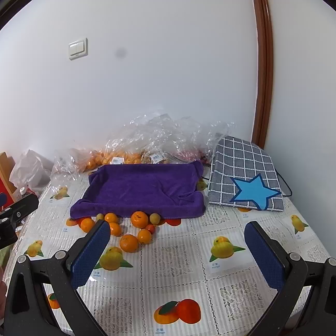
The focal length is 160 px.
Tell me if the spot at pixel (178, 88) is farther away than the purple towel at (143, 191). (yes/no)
yes
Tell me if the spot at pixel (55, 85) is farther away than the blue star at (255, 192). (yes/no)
yes
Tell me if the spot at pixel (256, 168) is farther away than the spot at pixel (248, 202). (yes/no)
yes
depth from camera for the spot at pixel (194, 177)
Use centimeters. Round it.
roughly 49 cm
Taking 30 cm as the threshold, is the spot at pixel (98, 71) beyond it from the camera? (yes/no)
yes
